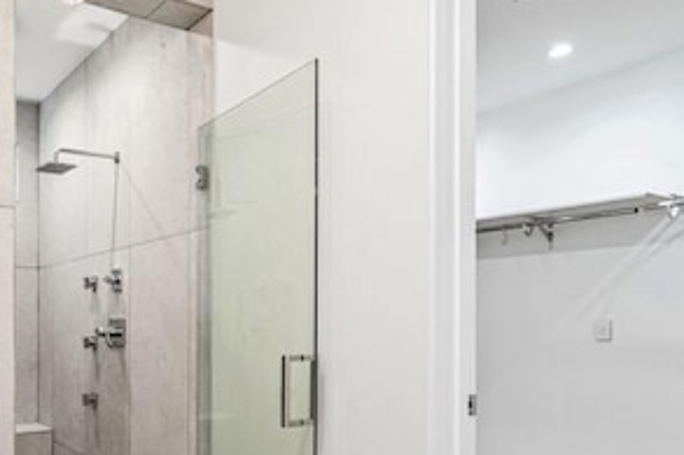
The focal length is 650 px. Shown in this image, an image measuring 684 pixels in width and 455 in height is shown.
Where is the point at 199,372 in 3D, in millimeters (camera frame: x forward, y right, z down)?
(2553, -581, 590)

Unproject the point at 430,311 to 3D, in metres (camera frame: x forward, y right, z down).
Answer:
(1.80, 0.21, 0.23)

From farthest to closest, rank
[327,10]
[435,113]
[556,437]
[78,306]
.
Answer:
[556,437] > [78,306] > [327,10] > [435,113]

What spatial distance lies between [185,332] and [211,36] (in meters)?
1.24

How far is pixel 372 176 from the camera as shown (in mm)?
2017

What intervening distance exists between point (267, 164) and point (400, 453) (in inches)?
41.7

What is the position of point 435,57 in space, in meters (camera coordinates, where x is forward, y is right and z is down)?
(1.91, 0.22, -0.43)

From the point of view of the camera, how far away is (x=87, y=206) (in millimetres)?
3650

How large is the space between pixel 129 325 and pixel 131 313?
7 cm

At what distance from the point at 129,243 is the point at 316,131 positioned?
142 centimetres

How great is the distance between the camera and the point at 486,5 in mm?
3665

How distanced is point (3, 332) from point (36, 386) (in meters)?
2.59

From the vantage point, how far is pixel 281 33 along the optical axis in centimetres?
243

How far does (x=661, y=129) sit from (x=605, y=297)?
1003mm

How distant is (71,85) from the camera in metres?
4.00

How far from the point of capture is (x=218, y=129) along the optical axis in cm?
256

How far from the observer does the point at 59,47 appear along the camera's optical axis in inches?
143

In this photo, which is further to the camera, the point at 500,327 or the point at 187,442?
the point at 500,327

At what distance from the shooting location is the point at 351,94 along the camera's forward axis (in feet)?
6.96

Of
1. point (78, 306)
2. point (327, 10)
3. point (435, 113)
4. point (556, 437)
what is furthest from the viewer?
point (556, 437)

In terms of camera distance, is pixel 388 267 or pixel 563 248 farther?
pixel 563 248

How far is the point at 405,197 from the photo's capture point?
1.91m

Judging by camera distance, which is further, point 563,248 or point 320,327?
point 563,248
